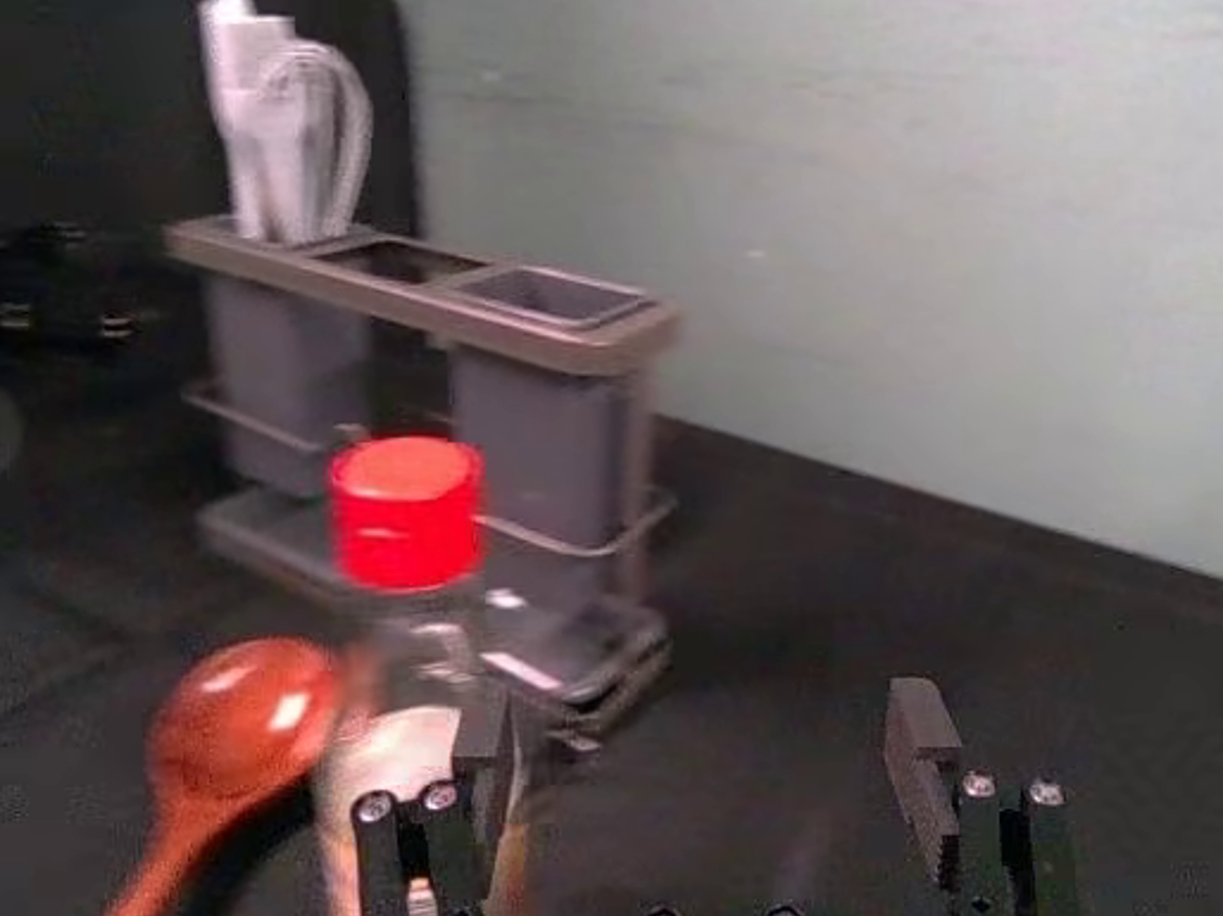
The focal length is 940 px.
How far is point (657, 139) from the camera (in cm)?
92.0
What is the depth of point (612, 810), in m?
0.336
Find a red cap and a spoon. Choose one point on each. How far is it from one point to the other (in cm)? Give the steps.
Red cap: at (403, 491), depth ≈ 18.7 cm
Spoon: at (243, 724), depth ≈ 33.2 cm
Gap across the image ≈ 13.9 cm
Depth gap = 33.2 - 18.7 = 14.5 cm
Straight-line distance = √(gap across the image² + depth gap²) = √(13.9² + 14.5²) = 20.1 cm
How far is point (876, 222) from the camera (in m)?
0.830
